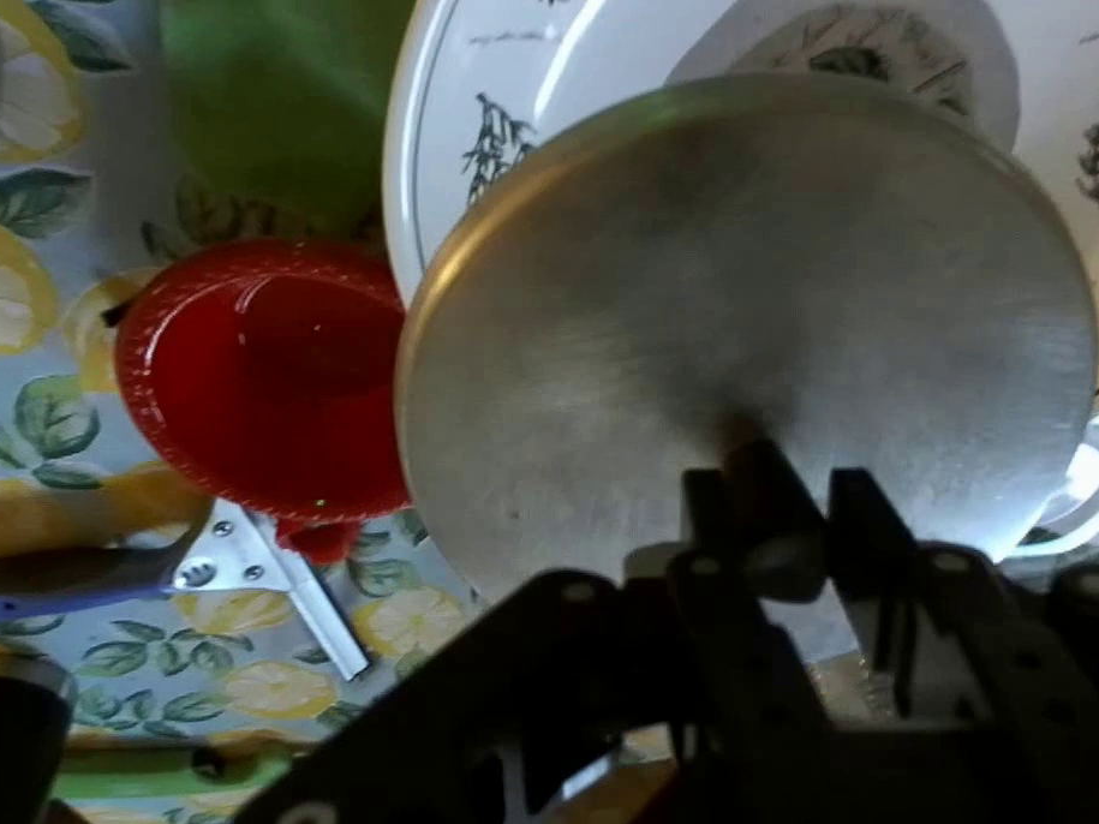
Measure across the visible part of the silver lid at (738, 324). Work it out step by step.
Physical size ≈ 13.2 cm
Opposite edges: (398, 357), (1088, 291)
Size in pixels = √((1088 − 398)² + (357 − 291)²) = 693 px
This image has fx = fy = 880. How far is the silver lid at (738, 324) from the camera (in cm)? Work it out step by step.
Distance = focal length × physical size / size in pixels = 880 × 13.2 / 693 = 16.8 cm
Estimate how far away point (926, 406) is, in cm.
17.9
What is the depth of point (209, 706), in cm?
60.9
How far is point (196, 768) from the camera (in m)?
0.64
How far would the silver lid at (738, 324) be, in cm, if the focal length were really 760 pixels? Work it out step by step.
Distance = focal length × physical size / size in pixels = 760 × 13.2 / 693 = 14.5 cm
